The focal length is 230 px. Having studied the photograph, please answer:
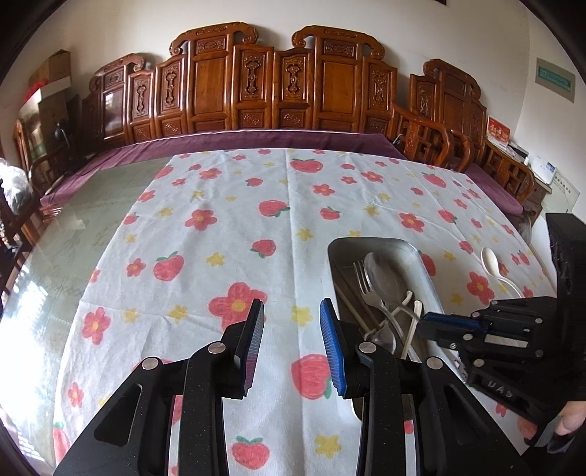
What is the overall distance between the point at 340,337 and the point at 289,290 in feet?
0.616

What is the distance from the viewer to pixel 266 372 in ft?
0.664

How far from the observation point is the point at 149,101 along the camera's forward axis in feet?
3.031

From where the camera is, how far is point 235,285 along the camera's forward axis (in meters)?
0.276

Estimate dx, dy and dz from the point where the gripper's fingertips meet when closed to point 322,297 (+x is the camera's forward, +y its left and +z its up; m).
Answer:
(0.140, -0.036, -0.024)

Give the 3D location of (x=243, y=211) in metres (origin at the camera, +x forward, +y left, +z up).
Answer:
(0.380, 0.086, 0.065)

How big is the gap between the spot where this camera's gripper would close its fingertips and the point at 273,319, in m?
0.126

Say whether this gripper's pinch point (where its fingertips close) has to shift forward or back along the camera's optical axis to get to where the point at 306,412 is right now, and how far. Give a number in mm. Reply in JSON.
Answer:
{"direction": "forward", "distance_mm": 44}

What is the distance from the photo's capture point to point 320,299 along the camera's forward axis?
268mm

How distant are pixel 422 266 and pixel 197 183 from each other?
450 mm

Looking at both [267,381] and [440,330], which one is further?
[267,381]

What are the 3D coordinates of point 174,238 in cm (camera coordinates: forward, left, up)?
(32.7, 19.0, 1.7)

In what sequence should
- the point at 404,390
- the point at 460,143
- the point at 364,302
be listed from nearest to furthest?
the point at 404,390, the point at 364,302, the point at 460,143

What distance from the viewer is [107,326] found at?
210 millimetres

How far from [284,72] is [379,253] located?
3.802ft

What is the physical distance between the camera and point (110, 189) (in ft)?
1.468

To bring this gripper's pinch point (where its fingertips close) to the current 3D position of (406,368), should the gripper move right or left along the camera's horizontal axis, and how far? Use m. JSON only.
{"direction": "right", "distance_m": 0.043}

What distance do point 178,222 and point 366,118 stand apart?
45.98 inches

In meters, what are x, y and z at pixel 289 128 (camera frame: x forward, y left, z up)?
(1.103, 0.019, 0.659)

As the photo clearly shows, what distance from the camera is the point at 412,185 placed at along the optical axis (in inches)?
19.59

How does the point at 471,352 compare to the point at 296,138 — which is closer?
the point at 471,352

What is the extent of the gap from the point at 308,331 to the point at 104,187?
25.68 inches

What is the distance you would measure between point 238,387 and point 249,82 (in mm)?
1307

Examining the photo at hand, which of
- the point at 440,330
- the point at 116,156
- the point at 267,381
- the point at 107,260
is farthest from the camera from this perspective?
the point at 116,156

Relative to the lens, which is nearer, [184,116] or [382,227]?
[382,227]

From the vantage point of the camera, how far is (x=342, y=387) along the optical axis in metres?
0.068

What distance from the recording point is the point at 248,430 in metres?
0.158
